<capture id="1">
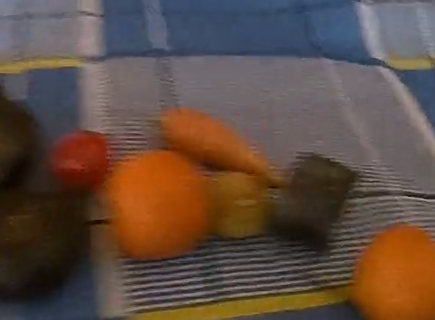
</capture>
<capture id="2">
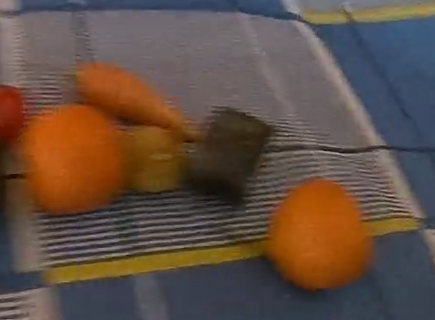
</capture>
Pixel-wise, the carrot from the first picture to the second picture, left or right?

Left.

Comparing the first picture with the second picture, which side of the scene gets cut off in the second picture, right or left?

Left.

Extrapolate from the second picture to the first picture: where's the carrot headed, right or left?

Right.

